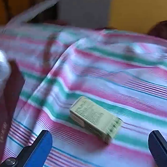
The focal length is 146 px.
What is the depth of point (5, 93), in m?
0.201
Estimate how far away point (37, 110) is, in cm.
23.2
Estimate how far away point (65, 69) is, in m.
0.284
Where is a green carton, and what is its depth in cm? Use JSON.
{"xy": [96, 118], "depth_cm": 19.6}
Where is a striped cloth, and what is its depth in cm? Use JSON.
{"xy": [126, 79], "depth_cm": 28.3}
